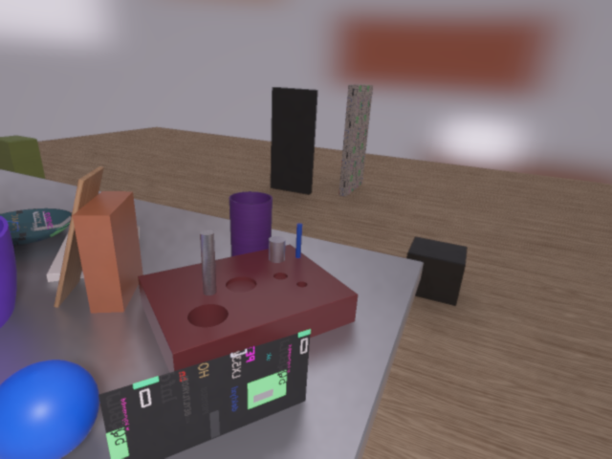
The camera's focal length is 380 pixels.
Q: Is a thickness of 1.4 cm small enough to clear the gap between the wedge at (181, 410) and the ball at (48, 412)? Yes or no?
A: No
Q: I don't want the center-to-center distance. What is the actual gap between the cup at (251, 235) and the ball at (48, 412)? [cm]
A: 26.7 cm
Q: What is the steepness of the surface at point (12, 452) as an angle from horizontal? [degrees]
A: 88°
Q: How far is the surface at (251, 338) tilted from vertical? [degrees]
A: 0°
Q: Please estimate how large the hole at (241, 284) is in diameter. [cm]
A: 3.5 cm
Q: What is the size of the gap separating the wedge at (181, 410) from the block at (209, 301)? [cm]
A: 2.8 cm
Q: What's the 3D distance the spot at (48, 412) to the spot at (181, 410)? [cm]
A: 8.0 cm
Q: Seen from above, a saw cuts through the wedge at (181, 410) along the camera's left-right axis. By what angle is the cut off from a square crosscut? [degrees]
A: 59°
